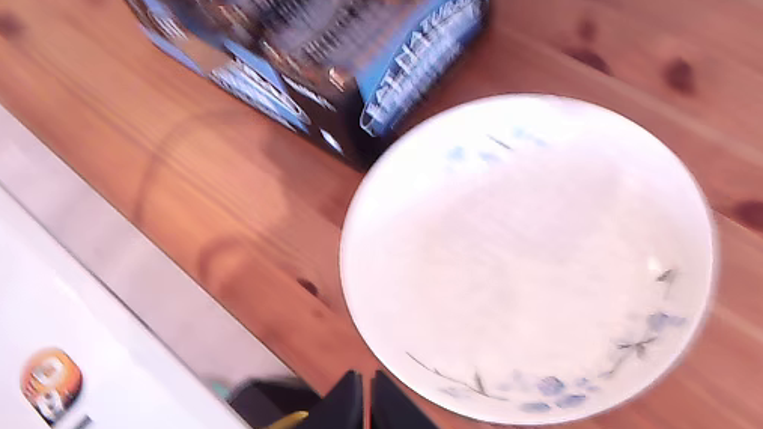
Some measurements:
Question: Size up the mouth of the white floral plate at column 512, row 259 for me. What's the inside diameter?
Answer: 18 centimeters.

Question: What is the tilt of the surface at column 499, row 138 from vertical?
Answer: 41°.

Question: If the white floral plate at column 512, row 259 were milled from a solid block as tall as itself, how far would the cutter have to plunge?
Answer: 3 centimeters.

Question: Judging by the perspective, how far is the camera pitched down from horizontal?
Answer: 61°.

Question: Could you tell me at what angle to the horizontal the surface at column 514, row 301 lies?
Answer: 1°.

